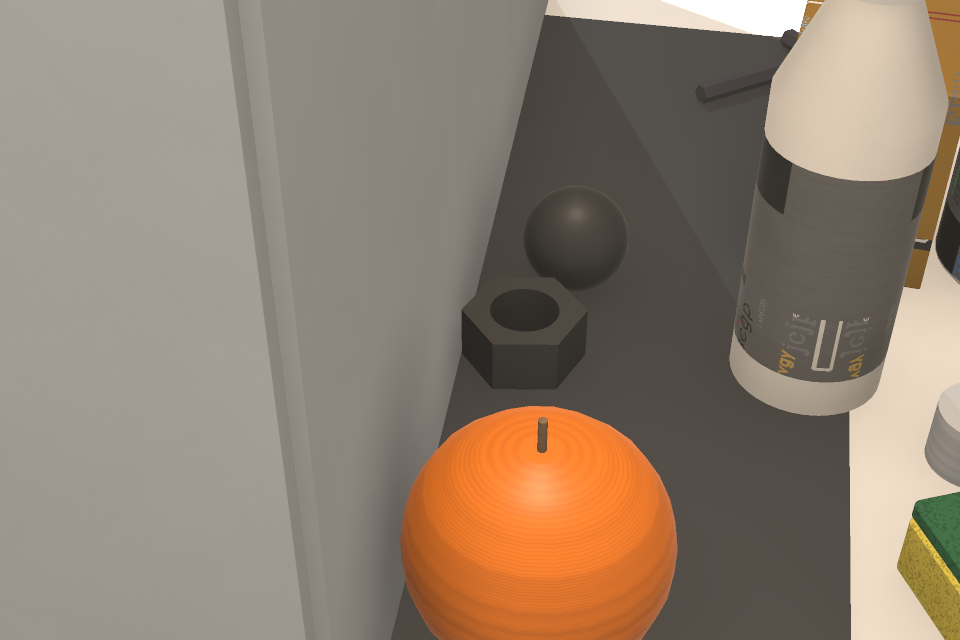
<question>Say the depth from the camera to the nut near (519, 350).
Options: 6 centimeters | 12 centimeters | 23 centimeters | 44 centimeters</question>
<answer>44 centimeters</answer>
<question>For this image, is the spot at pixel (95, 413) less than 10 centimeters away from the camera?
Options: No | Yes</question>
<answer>No</answer>
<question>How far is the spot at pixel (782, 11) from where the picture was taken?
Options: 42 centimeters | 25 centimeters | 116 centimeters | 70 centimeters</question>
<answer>70 centimeters</answer>
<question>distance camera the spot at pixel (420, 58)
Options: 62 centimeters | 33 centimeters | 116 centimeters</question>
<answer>33 centimeters</answer>
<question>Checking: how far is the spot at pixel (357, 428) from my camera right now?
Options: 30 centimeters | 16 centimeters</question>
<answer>30 centimeters</answer>
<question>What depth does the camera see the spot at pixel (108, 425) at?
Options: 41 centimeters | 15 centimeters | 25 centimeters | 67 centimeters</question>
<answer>25 centimeters</answer>
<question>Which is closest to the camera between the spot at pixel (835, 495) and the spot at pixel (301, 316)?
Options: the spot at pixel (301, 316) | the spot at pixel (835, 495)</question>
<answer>the spot at pixel (301, 316)</answer>
